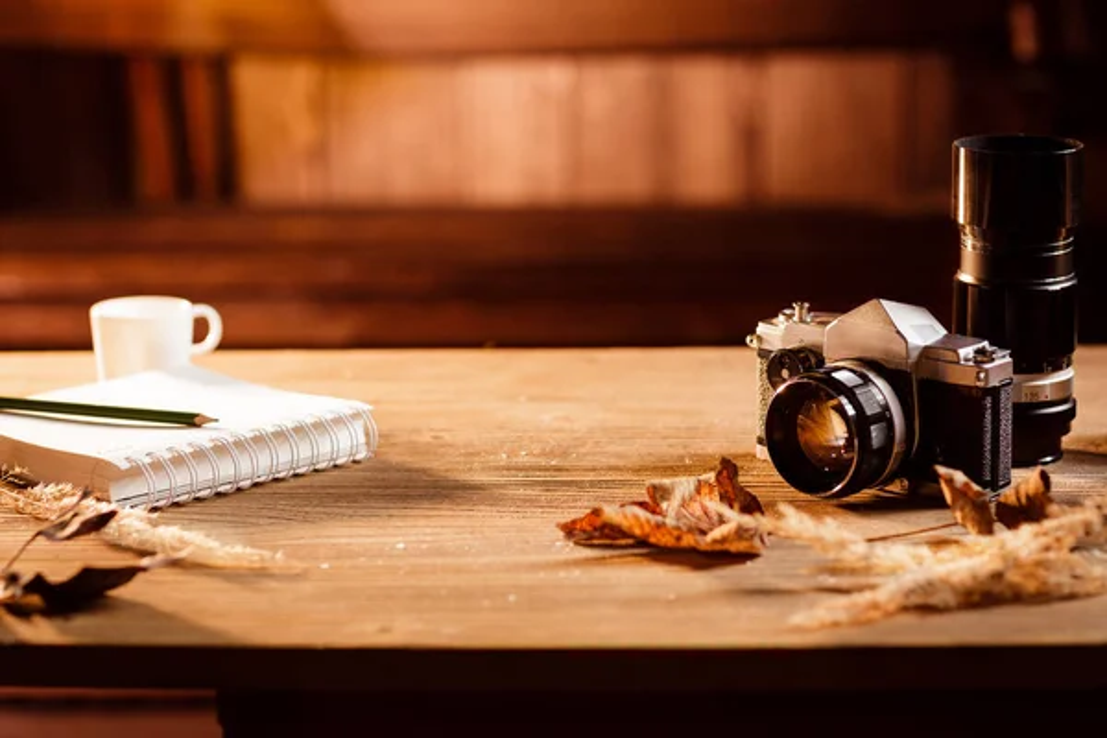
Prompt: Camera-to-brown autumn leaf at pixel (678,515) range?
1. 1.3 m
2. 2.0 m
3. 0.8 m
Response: 1.

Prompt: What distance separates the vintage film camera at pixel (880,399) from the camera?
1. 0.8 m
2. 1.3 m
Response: 2.

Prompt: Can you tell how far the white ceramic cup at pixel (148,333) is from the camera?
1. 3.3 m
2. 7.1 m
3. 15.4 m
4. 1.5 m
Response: 4.

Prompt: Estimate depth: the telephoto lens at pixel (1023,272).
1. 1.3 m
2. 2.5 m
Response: 1.

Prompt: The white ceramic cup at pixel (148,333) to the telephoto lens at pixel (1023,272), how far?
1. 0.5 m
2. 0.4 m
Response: 1.

